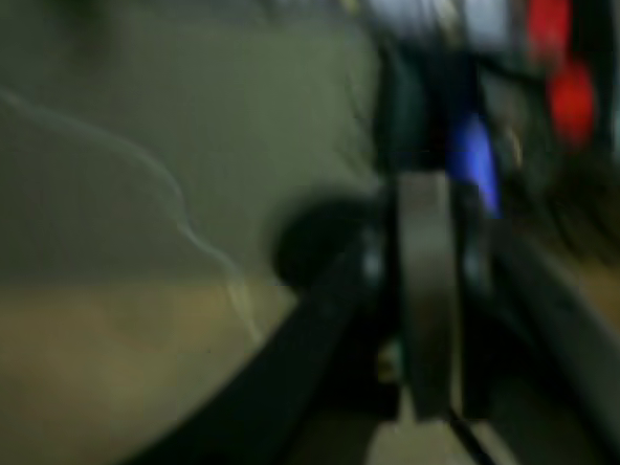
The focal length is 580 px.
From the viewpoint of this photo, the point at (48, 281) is 93.7 cm away.
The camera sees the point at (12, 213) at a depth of 88.7 cm.
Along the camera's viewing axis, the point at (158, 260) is 96.6 cm out.
